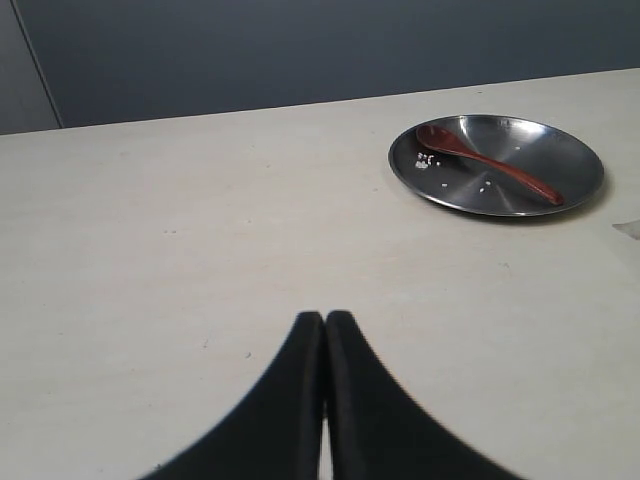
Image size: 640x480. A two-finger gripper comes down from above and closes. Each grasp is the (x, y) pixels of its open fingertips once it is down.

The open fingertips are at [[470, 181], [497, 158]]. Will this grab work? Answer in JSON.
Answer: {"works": true}

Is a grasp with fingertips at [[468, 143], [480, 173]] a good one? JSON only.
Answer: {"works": false, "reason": "too_narrow"}

